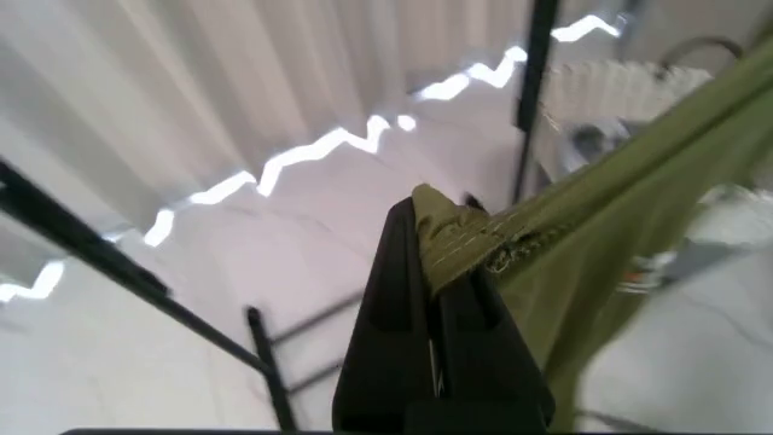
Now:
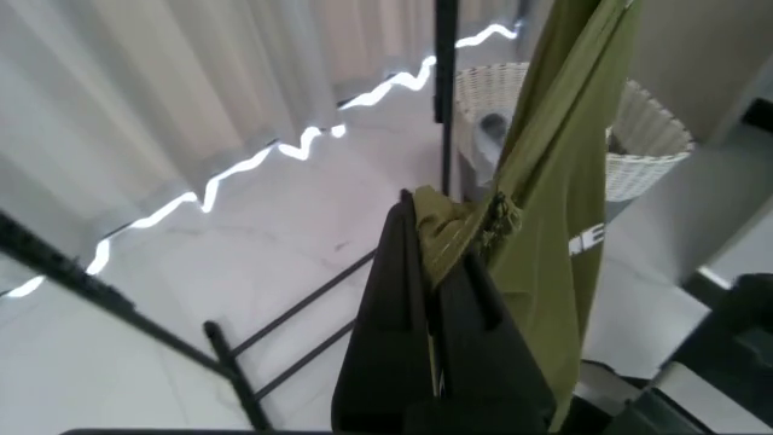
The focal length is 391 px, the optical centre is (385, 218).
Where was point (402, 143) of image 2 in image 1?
[473, 143]
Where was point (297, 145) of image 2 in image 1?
[364, 136]
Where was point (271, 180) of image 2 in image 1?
[331, 169]
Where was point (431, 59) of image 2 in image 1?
[518, 52]
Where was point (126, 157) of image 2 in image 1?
[193, 132]
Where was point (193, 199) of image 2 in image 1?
[252, 180]
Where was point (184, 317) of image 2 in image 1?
[228, 298]
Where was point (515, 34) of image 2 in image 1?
[619, 32]
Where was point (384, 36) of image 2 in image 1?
[468, 25]
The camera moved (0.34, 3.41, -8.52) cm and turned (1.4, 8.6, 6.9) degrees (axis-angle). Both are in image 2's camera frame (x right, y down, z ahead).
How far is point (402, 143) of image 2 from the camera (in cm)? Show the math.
Same point in image 1: (473, 143)
Lens distortion: small
With the camera's turn undone = (473, 143) rotated by (-1.4, -8.6, -6.9) degrees = (404, 148)
Shift in y = 148 − 143 = 5 px, too small to triangulate
Depth ≈ 149.1 cm
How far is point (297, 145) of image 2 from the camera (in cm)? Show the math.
Same point in image 1: (364, 136)
Lens distortion: small
With the camera's turn undone = (364, 136) rotated by (-1.4, -8.6, -6.9) degrees = (295, 151)
Shift in y = 151 − 145 = 6 px, too small to triangulate
Depth ≈ 149.2 cm
